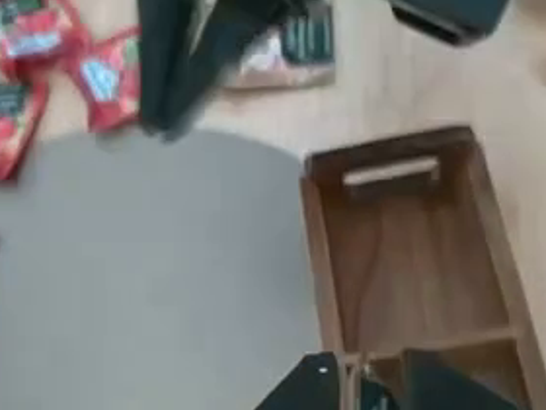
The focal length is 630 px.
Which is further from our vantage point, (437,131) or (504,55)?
(504,55)

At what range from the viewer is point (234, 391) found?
0.956 ft

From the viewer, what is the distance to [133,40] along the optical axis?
0.39 m

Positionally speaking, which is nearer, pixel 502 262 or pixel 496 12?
pixel 496 12

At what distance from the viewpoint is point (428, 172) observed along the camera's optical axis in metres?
0.28

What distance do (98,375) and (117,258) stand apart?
0.06 metres

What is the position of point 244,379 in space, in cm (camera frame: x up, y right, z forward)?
(-8.2, -1.3, 29.3)

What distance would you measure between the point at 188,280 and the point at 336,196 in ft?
0.29

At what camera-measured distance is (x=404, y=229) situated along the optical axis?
302 mm

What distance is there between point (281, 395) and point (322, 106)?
0.913ft

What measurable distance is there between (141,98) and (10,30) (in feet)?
0.77

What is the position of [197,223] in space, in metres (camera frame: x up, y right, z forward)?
(-0.010, -0.039, 0.336)

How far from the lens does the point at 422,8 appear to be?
0.643ft

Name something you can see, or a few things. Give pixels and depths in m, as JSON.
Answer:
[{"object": "wooden tray", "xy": [416, 250], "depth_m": 0.297}]

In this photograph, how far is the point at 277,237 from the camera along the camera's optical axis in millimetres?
321

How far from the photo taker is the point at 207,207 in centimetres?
33.9

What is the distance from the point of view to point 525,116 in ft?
1.04

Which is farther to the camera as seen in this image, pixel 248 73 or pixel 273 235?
pixel 248 73
